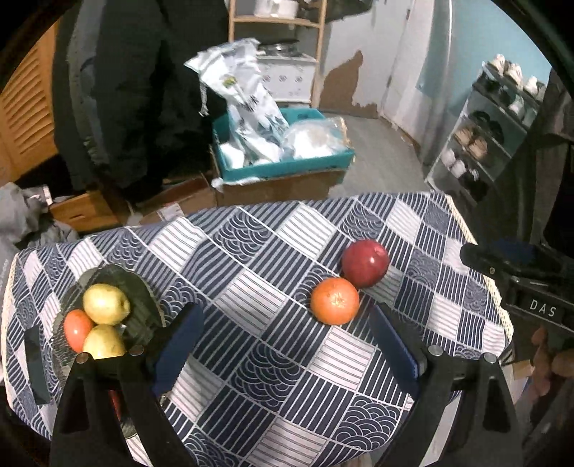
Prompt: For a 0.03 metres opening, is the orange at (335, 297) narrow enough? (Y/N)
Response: N

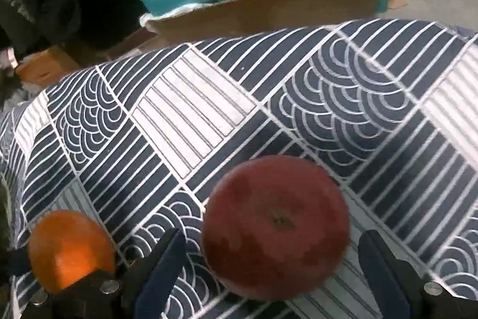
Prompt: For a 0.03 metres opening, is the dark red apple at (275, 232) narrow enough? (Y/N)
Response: N

